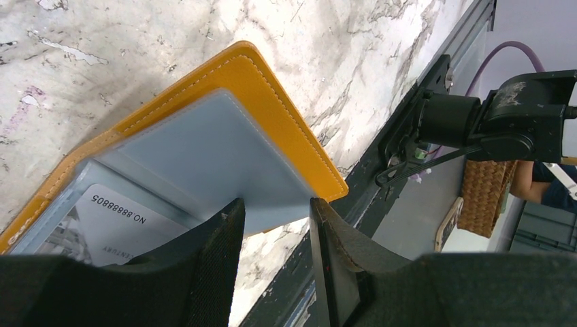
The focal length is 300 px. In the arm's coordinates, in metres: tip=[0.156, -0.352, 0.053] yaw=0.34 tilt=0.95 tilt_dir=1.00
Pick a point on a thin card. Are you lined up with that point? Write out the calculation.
Thin card: pixel (111, 229)
Where the gripper would land if lowered vertically: (276, 203)
Offset right in the image ≈ -0.067 m
Offset up in the image ≈ 0.003 m
Image right, in the arm's axes = (cos(yaw), sin(yaw)) = (cos(0.34), sin(0.34)) = (0.943, 0.333)
Image up, in the arm's axes = (-sin(yaw), cos(yaw)) = (-0.333, 0.943)
Move = offset right × image right + offset up × image up = -0.067 × (0.943, 0.333) + 0.003 × (-0.333, 0.943) = (-0.064, -0.019) m
Goal = tip + move = (0.156, -0.352) + (-0.064, -0.019) = (0.092, -0.371) m
Distance to move = √((-0.064)² + (-0.019)²) = 0.067 m
Lined up (within 0.02 m)? 0.067 ≥ 0.02, so no
